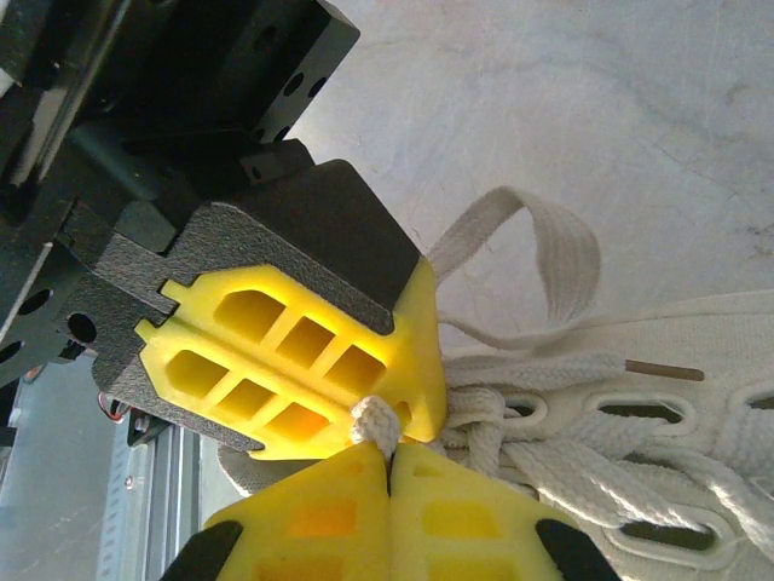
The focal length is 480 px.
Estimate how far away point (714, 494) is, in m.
0.094
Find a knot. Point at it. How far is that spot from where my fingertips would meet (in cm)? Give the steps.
Where the fingertips would meet: at (388, 471), depth ≈ 9.3 cm
Knot: at (377, 424), depth ≈ 9.5 cm
Ahead = object depth - fingertip depth = 9.5 - 9.3 = 0.2 cm
Right of the fingertips ≈ -0.2 cm
Down from the fingertips ≈ -0.9 cm
Total distance = √(ahead² + right² + down²) = √(0.2² + (-0.2)² + (-0.9)²) = 0.9 cm
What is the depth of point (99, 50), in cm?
6.9
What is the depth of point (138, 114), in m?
0.081
